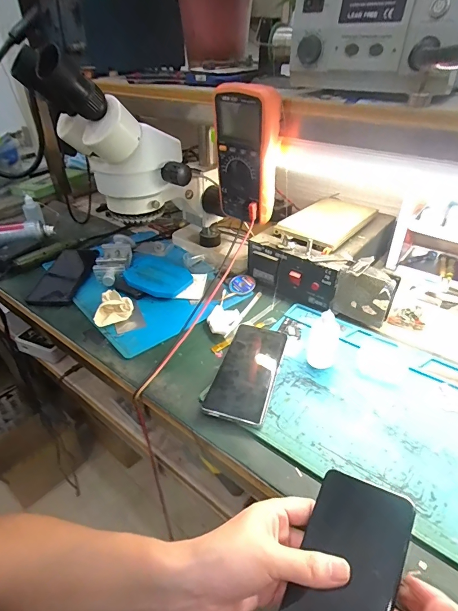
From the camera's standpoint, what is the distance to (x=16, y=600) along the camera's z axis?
0.946 ft

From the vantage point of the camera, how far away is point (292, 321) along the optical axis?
56.4 cm

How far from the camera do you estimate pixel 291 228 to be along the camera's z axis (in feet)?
2.060

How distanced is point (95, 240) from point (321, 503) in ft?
2.222

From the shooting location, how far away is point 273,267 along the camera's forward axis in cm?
60.4

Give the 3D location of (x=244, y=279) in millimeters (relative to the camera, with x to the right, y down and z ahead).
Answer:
(27, -45, 637)

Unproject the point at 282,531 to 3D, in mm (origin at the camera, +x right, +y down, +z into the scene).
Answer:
(44, 188, 301)

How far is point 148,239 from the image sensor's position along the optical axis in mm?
787

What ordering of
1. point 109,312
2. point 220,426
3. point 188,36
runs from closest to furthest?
point 220,426
point 109,312
point 188,36

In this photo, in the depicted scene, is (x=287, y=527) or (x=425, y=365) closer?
(x=287, y=527)

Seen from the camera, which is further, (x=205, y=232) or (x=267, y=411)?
(x=205, y=232)

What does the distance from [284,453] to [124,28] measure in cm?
84.9

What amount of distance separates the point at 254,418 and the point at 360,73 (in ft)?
1.348

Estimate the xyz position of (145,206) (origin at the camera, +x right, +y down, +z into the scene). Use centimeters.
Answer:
(-12.3, -14.5, 52.9)

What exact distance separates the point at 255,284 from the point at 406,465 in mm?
353

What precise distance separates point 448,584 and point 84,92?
58.4cm

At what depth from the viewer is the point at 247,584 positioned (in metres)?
0.261

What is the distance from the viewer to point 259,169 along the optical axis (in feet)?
1.600

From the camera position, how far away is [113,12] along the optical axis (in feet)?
2.325

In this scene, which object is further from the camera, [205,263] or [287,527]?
[205,263]

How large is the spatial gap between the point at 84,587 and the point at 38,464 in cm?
85.6

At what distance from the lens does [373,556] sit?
10.87 inches

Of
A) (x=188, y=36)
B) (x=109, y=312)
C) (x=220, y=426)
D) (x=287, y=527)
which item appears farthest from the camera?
(x=188, y=36)
